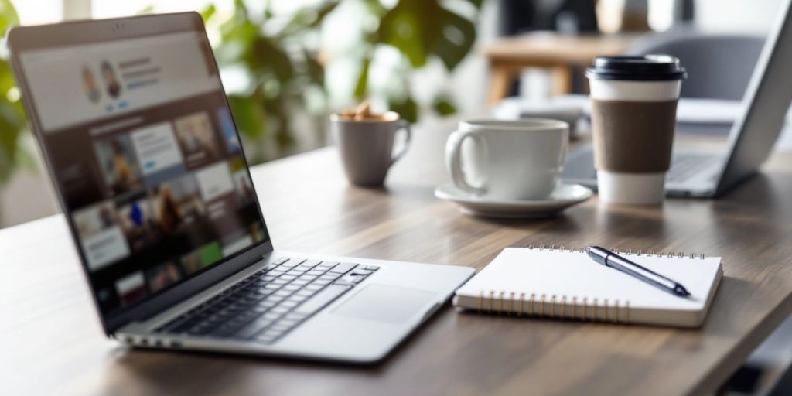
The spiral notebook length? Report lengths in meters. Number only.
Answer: 0.19
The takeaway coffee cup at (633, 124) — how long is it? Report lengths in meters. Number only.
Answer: 0.15
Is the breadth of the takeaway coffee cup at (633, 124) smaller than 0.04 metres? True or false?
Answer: False
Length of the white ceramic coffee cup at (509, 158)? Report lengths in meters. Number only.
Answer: 0.11
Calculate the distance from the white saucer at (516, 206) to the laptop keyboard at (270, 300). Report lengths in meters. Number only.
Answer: 0.36
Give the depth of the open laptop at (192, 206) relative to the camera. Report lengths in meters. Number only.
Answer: 1.10
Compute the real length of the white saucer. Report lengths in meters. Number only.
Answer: 0.15
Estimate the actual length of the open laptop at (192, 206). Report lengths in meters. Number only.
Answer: 0.37
